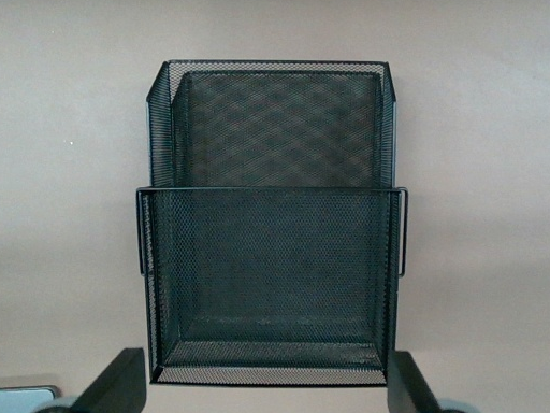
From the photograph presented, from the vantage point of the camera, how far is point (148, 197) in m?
0.413

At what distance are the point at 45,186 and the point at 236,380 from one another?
36.0 cm

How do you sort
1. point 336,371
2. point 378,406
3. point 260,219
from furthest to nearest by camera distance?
point 378,406 > point 260,219 > point 336,371

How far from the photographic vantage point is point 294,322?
21.25 inches

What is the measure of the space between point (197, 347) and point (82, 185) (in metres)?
0.262

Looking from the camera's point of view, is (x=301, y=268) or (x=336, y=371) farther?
(x=301, y=268)

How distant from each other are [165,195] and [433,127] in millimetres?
336

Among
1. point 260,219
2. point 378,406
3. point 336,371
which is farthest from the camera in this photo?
point 378,406

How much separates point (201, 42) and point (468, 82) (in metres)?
0.339

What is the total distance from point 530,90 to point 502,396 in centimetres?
41.4

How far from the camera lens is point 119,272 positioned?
572mm

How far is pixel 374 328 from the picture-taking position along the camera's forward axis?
19.40 inches

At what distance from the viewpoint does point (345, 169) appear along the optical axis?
530 mm

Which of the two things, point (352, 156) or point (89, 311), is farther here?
point (89, 311)

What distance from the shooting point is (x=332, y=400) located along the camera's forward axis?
57.4 centimetres

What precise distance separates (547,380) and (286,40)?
57.7 centimetres

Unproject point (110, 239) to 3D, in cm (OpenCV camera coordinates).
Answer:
(-22.0, 4.4, 56.7)

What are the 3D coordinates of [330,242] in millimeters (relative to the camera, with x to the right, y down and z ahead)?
(69, 45, 515)

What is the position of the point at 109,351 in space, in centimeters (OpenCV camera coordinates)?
(-23.1, 20.1, 58.8)

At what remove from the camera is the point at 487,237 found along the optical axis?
0.530 meters

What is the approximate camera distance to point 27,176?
0.562m

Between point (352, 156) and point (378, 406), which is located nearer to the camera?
point (352, 156)

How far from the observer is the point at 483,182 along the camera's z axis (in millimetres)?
522
